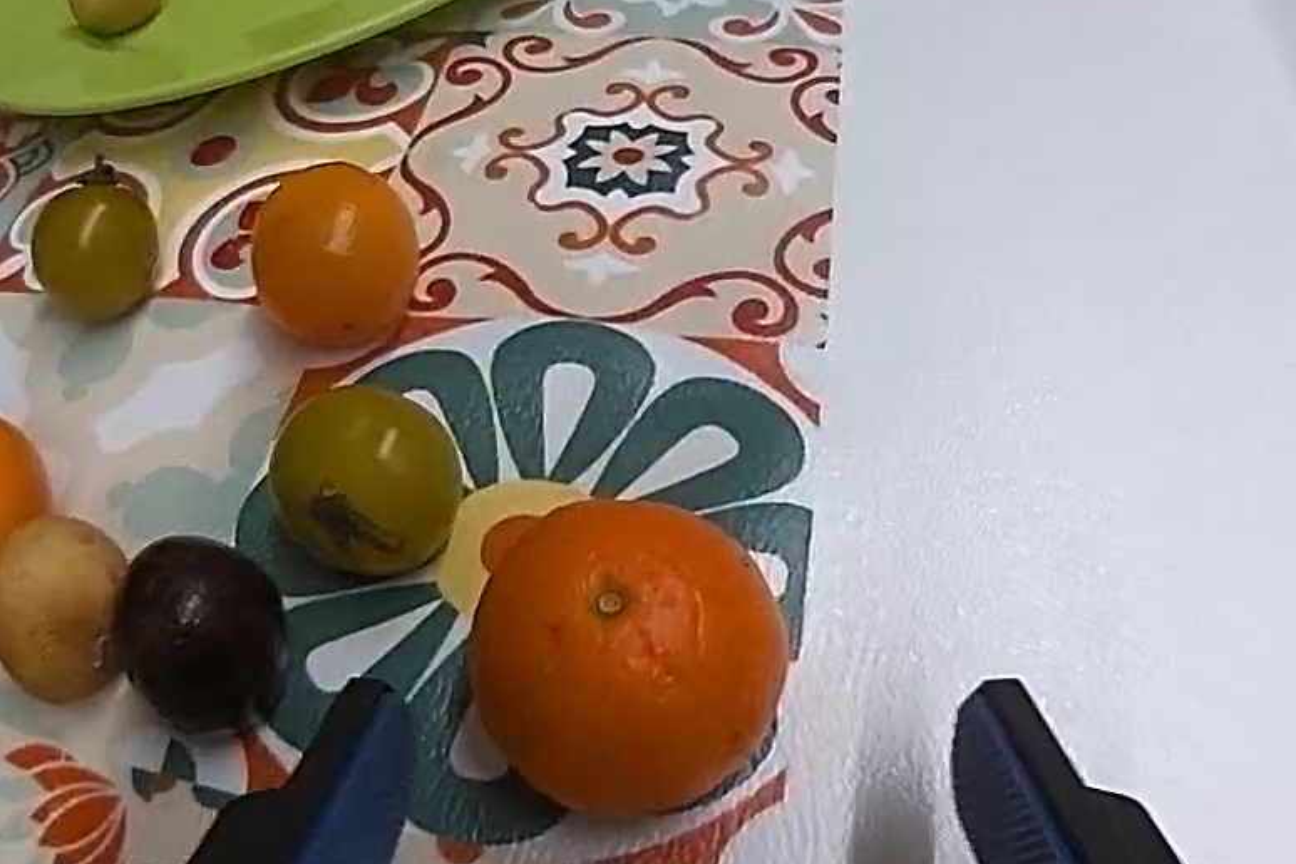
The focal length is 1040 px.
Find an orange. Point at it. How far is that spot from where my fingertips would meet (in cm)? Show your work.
Where the fingertips would meet: at (692, 699), depth ≈ 12.9 cm
Orange: at (623, 655), depth ≈ 11.4 cm
Ahead = object depth − fingertip depth = 11.4 − 12.9 = -1.5 cm
Right of the fingertips ≈ -0.8 cm
Down from the fingertips ≈ -0.9 cm
Distance = √(ahead² + right² + down²) = √((-1.5)² + (-0.8)² + (-0.9)²) = 1.9 cm
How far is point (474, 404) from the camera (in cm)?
17.3
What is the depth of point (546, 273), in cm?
19.1
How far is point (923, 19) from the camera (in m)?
0.239
